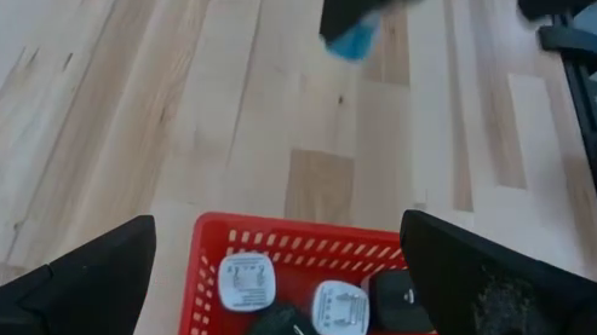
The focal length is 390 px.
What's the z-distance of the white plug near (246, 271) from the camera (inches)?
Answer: 8.2 in
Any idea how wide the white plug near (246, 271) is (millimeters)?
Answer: 30 mm
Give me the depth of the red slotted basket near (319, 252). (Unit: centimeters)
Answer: 22.0 cm
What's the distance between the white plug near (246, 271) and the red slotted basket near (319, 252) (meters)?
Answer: 0.043 m
